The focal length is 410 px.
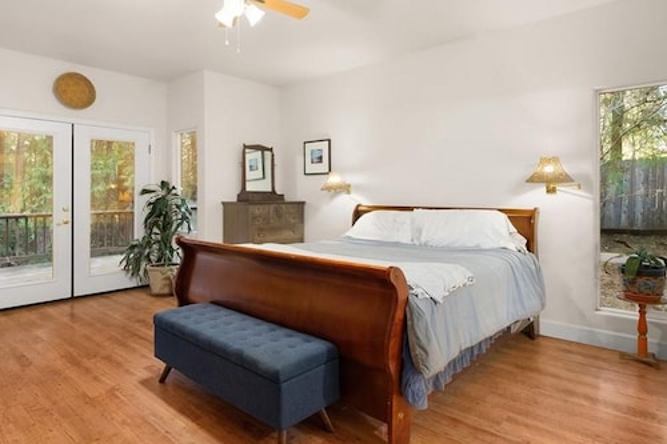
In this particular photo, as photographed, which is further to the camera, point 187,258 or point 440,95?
point 440,95

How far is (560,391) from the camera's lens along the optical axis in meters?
2.64

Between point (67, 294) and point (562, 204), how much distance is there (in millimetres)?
5077

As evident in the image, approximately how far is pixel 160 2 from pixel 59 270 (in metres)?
3.16

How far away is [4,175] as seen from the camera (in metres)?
3.95

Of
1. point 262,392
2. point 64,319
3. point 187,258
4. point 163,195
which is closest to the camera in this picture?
point 262,392

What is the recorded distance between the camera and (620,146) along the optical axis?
3.37m

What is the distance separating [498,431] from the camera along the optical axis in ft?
7.18

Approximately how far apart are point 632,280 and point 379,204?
2299mm

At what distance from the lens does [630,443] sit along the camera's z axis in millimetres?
2121

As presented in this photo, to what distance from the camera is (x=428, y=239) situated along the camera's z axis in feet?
12.0

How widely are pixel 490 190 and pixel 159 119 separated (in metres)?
4.09

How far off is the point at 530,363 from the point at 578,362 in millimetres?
348

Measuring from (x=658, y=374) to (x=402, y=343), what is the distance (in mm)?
2149

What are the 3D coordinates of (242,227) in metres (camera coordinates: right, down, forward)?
(-1.04, 0.05, 4.55)

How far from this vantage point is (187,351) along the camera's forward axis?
7.57ft

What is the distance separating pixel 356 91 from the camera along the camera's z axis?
467 cm

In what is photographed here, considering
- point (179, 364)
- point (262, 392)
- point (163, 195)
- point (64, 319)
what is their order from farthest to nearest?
point (163, 195), point (64, 319), point (179, 364), point (262, 392)

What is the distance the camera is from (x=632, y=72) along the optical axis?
3.15m

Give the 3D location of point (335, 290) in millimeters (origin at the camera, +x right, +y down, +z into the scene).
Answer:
(5, 345, 2120)

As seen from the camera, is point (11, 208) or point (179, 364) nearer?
point (179, 364)

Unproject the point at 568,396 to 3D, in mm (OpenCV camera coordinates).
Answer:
(1389, 1028, 2568)

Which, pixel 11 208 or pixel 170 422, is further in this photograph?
pixel 11 208
